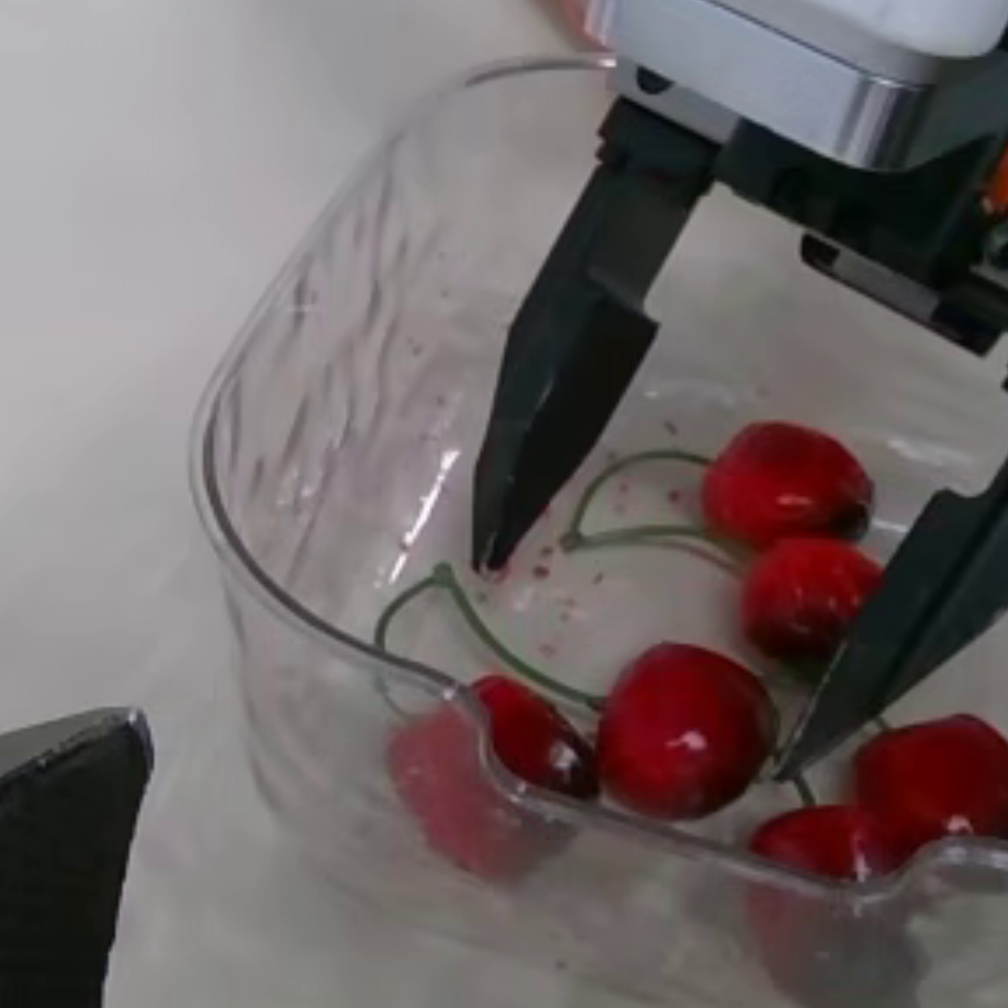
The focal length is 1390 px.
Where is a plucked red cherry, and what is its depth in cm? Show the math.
Location: (684, 740)
Endpoints: (600, 731), (775, 731)
Size in the image = 775 - 600 = 175 px
True size: about 2.9 cm
Distance from the camera = focal length * true size / size in the image = 1390 * 2.9 / 175 = 23.0 cm
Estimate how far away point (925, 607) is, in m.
0.201
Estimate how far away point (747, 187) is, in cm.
19.4
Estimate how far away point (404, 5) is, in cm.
38.8
